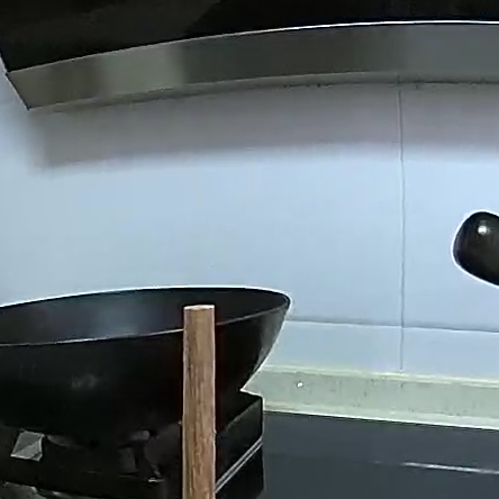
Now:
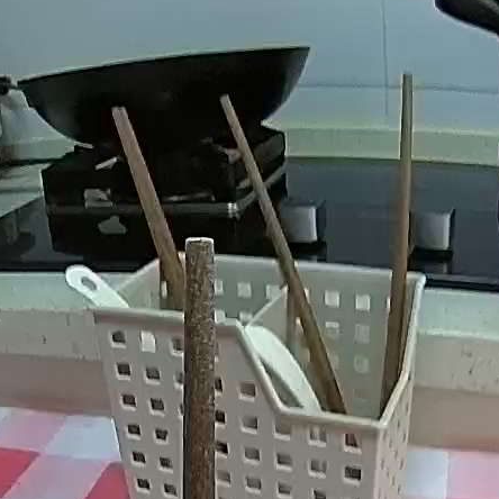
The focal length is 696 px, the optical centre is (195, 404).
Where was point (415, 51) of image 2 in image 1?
[440, 281]
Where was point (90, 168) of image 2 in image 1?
[5, 454]
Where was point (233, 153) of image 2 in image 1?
[176, 452]
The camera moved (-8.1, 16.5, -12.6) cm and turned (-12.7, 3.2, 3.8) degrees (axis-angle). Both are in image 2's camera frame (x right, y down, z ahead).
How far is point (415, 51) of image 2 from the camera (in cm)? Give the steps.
Same point in image 1: (440, 281)
Lens distortion: too large to triangulate
Depth ≈ 82.0 cm
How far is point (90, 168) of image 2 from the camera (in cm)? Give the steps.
Same point in image 1: (5, 454)
Lens distortion: too large to triangulate
Depth ≈ 66.7 cm
